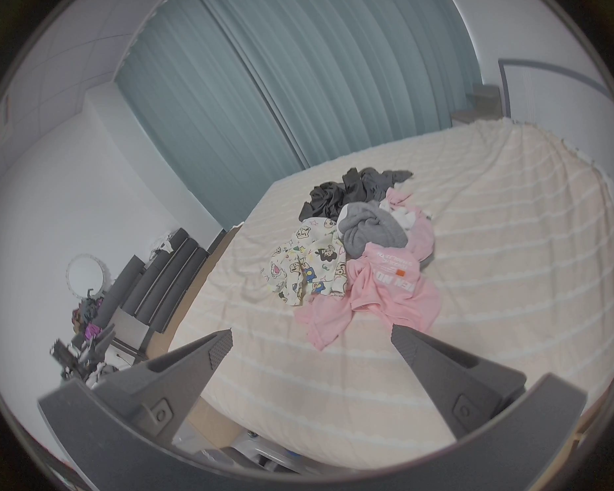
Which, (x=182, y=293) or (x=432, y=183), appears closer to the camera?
(x=432, y=183)

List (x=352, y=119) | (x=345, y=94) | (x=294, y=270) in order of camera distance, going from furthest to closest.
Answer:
(x=352, y=119)
(x=345, y=94)
(x=294, y=270)

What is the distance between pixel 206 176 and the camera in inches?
70.15

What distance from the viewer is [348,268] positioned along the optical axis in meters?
0.379

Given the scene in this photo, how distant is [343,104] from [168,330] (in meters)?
2.718

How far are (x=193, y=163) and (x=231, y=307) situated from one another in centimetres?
194.9

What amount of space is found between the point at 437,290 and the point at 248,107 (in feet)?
5.714

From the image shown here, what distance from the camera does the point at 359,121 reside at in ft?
3.700

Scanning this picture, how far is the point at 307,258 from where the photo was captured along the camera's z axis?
17.82 inches

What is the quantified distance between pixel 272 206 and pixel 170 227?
175.6cm

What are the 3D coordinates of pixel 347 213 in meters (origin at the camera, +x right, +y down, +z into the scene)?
(0.114, -0.089, 0.467)

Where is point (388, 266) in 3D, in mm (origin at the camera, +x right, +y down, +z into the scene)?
(159, 40, 311)

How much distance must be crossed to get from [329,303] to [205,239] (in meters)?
2.318

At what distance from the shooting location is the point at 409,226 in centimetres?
37.1

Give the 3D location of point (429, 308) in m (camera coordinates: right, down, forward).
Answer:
(0.231, 0.119, 0.269)

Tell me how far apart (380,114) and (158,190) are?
2.458 m

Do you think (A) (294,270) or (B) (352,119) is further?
(B) (352,119)

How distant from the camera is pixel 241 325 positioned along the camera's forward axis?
0.476 metres

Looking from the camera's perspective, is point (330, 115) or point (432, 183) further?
point (330, 115)

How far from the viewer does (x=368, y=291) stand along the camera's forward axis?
335 mm

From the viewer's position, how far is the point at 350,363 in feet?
0.929

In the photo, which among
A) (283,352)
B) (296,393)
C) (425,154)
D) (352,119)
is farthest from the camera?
(352,119)

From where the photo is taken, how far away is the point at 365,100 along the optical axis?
3.284 ft
